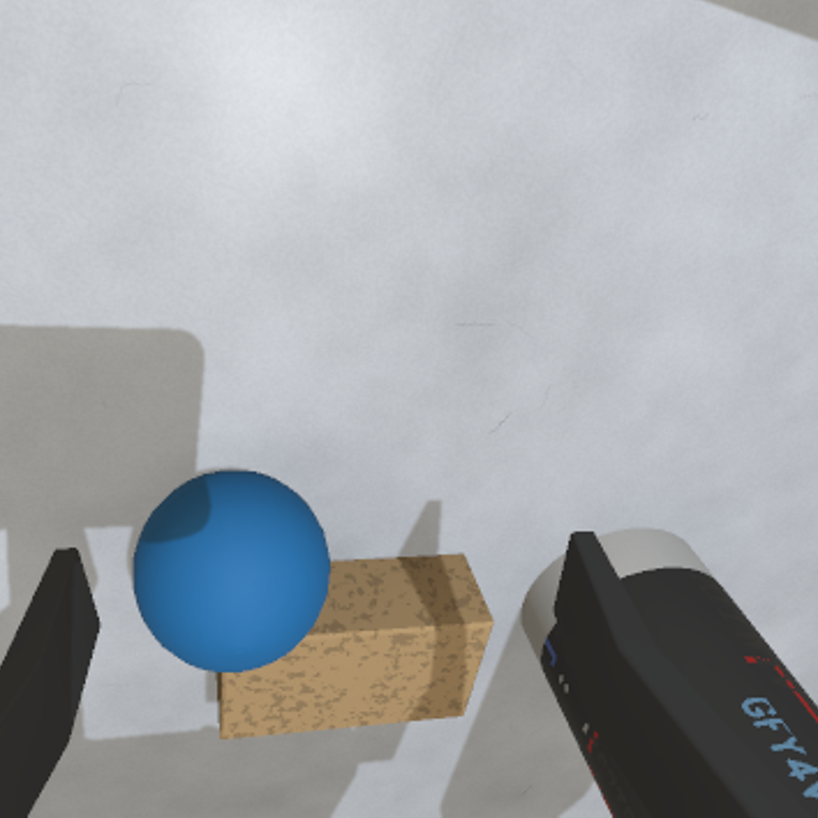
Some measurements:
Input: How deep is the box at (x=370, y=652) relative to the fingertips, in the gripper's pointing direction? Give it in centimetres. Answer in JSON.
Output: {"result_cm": 2.2}
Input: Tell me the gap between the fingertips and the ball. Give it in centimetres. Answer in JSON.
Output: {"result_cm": 1.9}
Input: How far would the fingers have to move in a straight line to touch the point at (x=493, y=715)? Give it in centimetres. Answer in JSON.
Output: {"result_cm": 15.1}
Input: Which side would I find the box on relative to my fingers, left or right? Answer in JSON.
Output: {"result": "right"}
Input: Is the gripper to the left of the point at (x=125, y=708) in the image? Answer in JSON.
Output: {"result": false}
